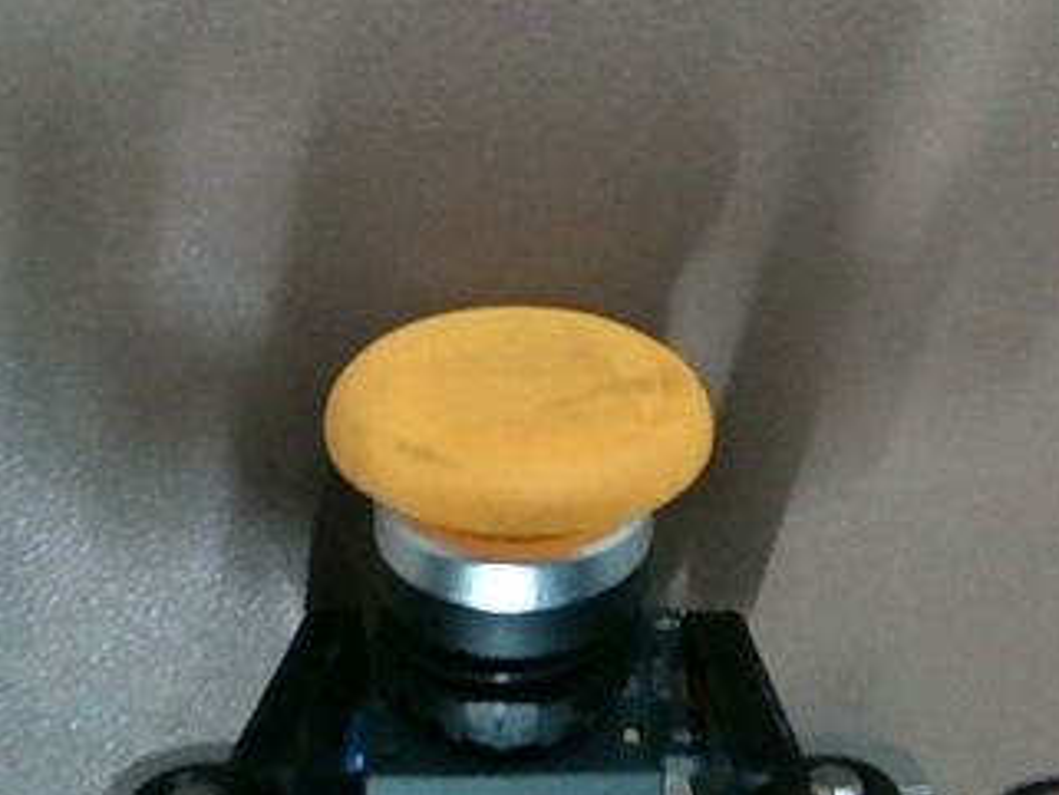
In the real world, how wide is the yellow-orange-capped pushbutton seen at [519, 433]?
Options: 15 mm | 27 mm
27 mm
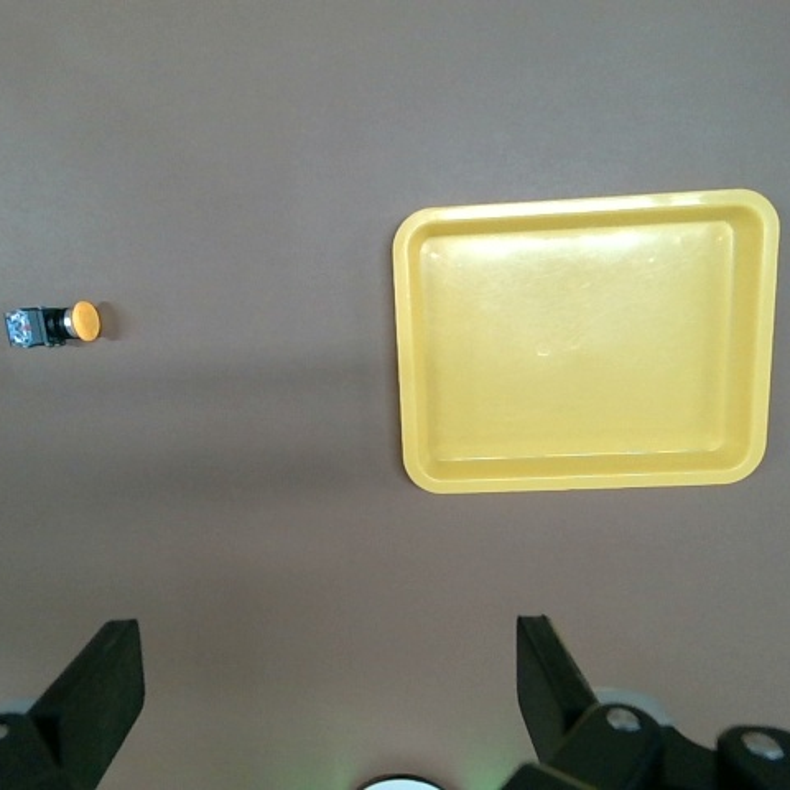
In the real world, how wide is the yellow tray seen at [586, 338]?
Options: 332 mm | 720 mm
332 mm
